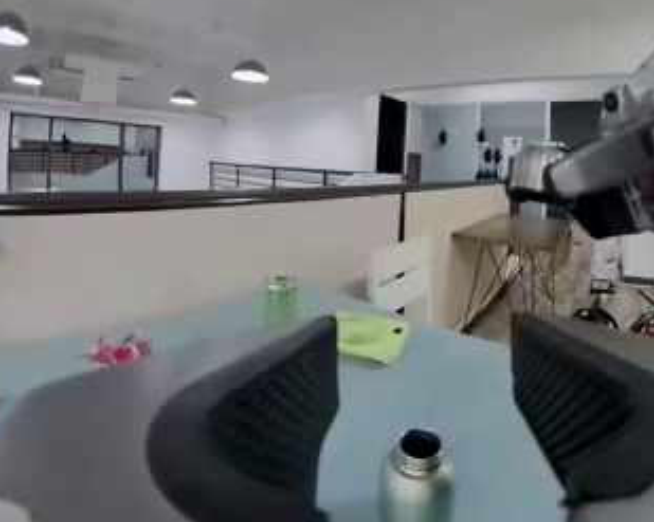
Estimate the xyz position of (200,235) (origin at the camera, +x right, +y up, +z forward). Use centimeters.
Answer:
(-30.9, 5.2, 79.8)

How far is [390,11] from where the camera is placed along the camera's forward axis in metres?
3.33

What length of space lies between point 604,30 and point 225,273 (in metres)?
3.66

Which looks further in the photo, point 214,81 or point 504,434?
point 214,81

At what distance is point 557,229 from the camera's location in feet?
5.93

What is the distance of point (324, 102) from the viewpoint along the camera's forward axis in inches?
187.65

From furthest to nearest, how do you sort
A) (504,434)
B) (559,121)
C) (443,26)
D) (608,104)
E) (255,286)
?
(559,121) > (443,26) > (255,286) > (504,434) > (608,104)

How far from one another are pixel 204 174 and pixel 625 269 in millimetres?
7067

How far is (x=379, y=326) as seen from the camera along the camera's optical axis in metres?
0.65

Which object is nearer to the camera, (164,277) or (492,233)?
(164,277)

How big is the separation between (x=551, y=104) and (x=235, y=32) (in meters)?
5.34

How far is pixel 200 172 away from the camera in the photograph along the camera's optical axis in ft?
21.15

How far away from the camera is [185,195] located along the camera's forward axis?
2.562 ft

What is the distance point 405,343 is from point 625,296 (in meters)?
2.66

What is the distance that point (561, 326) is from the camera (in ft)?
0.23

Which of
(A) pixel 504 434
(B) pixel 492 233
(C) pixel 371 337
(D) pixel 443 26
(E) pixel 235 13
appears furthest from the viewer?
(E) pixel 235 13

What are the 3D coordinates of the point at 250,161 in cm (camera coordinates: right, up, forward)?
(-153.5, 185.6, 612.5)

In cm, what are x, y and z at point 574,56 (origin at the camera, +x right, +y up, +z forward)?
(235.2, 191.4, 200.6)

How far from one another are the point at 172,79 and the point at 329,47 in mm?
3542

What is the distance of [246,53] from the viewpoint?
4.97 metres

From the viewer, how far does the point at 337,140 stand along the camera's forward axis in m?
4.77

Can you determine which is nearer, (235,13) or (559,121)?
(559,121)

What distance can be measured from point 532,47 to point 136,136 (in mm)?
6886
